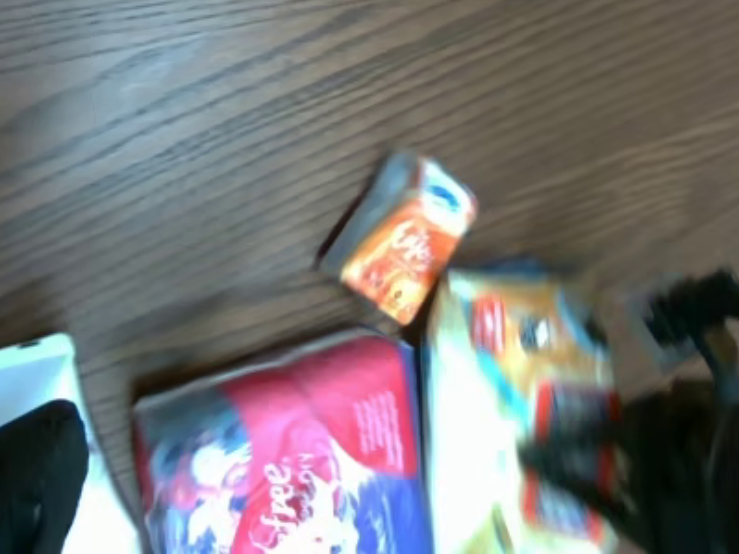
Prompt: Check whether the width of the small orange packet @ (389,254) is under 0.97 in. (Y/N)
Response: N

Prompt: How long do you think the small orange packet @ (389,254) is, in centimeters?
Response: 7.6 cm

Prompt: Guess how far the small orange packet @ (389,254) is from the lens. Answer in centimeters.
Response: 29.2 cm

